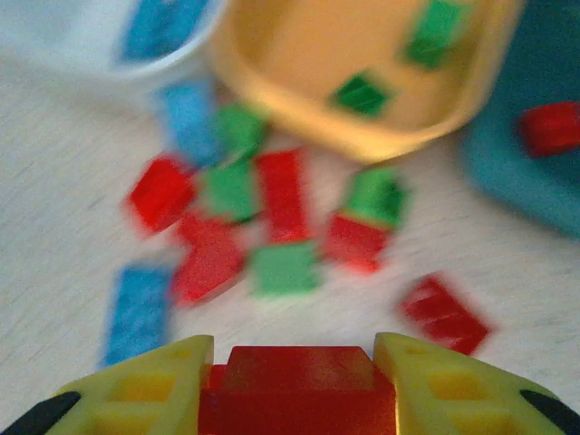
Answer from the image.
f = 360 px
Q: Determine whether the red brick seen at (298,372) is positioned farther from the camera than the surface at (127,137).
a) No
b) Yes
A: a
